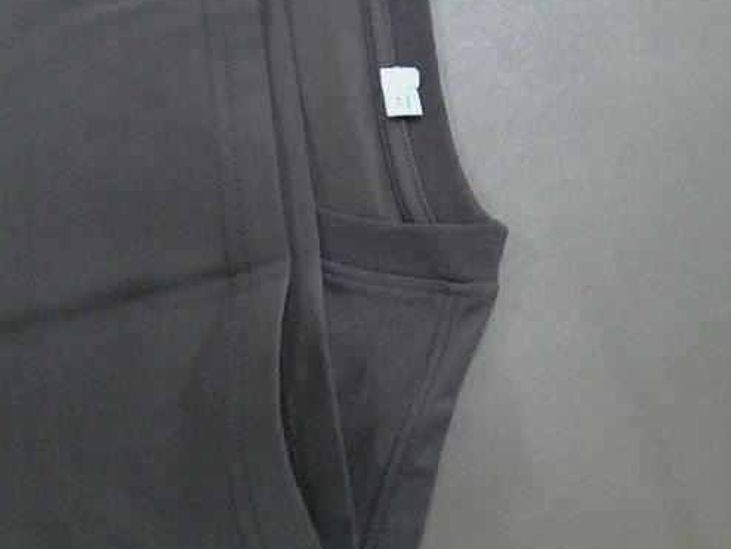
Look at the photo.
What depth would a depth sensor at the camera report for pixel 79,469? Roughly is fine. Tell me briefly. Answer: 222 millimetres from the camera.
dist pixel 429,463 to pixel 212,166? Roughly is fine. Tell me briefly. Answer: My estimate is 126 millimetres.
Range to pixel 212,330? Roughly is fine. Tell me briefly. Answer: Estimated at 229 millimetres.
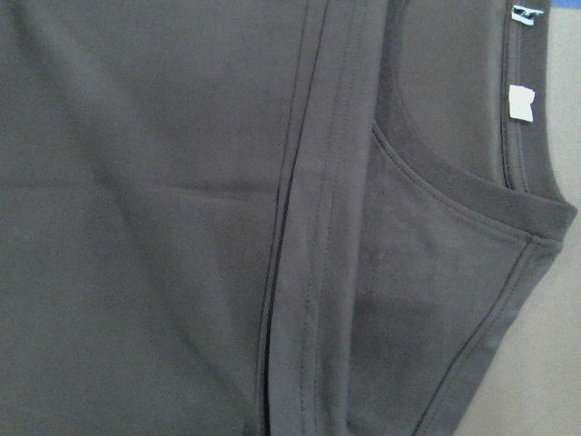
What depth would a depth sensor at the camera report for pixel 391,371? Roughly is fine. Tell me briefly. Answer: 186 millimetres from the camera.
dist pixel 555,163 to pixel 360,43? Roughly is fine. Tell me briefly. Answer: My estimate is 118 millimetres.
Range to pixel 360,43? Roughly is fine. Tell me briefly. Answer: Estimated at 227 millimetres.
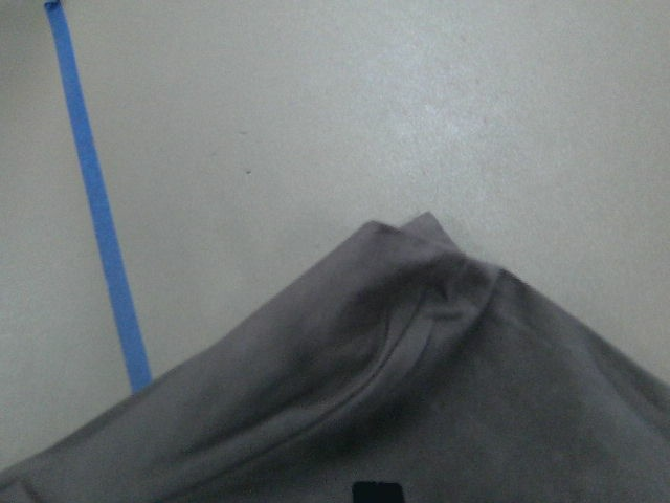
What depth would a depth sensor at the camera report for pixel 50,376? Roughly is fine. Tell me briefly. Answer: 211 millimetres from the camera.
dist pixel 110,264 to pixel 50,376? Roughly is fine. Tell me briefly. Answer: My estimate is 54 millimetres.
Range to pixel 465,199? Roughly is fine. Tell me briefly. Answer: Estimated at 202 millimetres.
